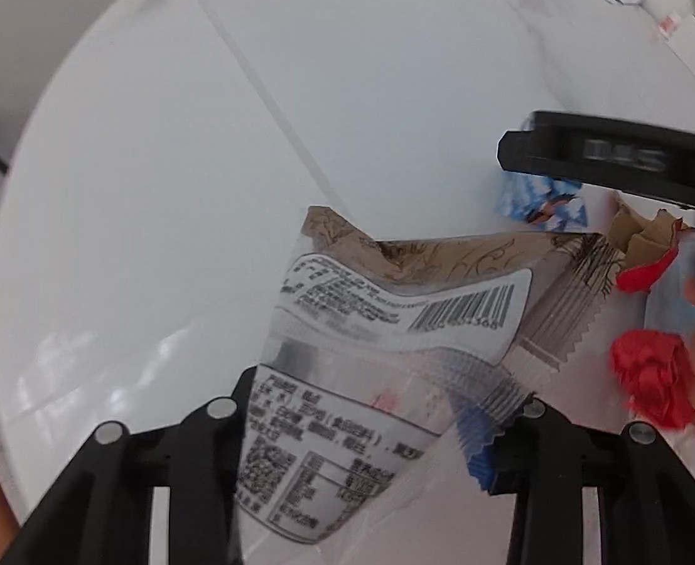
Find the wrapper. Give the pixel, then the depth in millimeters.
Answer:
[380,338], 77 millimeters

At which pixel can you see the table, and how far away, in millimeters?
[161, 149], 200 millimeters

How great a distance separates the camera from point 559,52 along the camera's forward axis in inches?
11.53

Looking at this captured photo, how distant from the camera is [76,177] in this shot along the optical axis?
0.186 m

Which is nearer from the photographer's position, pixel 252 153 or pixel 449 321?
pixel 449 321

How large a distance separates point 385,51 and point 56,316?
27.9 cm

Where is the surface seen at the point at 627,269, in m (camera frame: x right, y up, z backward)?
(0.177, 0.004, -0.199)

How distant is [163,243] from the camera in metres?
0.182

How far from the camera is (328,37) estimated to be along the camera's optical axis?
24.9cm

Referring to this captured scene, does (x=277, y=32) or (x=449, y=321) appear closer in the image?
(x=449, y=321)

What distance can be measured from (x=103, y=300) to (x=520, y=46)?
0.381 meters

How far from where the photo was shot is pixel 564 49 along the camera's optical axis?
0.978ft

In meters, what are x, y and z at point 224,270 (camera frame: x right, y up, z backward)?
(-0.060, 0.005, -0.182)

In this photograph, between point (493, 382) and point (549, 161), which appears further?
point (549, 161)

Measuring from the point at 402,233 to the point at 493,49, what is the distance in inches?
8.39

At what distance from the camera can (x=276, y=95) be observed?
223 millimetres

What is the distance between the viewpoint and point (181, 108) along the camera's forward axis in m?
0.211

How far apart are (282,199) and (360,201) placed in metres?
0.042

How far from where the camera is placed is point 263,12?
253mm
